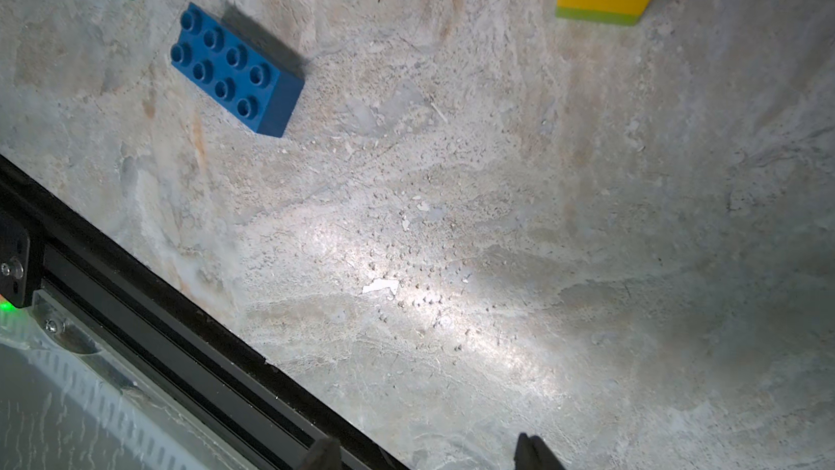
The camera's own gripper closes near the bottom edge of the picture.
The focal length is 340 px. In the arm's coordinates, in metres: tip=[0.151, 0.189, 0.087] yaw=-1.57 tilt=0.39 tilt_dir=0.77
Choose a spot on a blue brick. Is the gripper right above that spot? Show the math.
Blue brick: pixel (223, 65)
Where the gripper would land: (467, 333)
Error right in the picture ≈ -0.122 m
Error up in the picture ≈ 0.123 m
Picture right, in the arm's axes = (cos(yaw), sin(yaw)) = (cos(-1.57), sin(-1.57)) = (0.001, -1.000)
Picture up, in the arm's axes = (-sin(yaw), cos(yaw)) = (1.000, 0.001)
Move = error right · picture right + error up · picture up = -0.122 · (0.001, -1.000) + 0.123 · (1.000, 0.001) = (0.123, 0.122) m
Goal = tip + move = (0.151, 0.189) + (0.123, 0.122) = (0.274, 0.311) m
Distance to move = √(0.123² + 0.122²) = 0.173 m
Lined up (within 0.02 m)? 0.173 ≥ 0.02, so no
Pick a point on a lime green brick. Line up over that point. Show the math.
Lime green brick: pixel (573, 14)
Where the gripper would land: (467, 333)
Error right in the picture ≈ 0.039 m
Error up in the picture ≈ 0.133 m
Picture right, in the arm's axes = (cos(yaw), sin(yaw)) = (cos(-1.57), sin(-1.57)) = (0.001, -1.000)
Picture up, in the arm's axes = (-sin(yaw), cos(yaw)) = (1.000, 0.001)
Move = error right · picture right + error up · picture up = 0.039 · (0.001, -1.000) + 0.133 · (1.000, 0.001) = (0.133, -0.039) m
Goal = tip + move = (0.151, 0.189) + (0.133, -0.039) = (0.284, 0.150) m
Distance to move = √(0.133² + (-0.039)²) = 0.139 m
Lined up before moving (within 0.02 m)? 0.139 ≥ 0.02, so no
